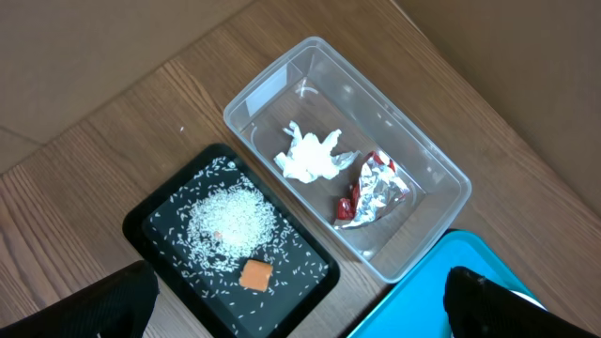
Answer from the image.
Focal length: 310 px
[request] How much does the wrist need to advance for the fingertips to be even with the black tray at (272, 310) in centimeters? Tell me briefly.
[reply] About 23.9 cm, forward only.
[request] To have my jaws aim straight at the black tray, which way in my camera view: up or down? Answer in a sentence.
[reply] Go down.
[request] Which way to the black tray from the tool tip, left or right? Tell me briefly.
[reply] Left!
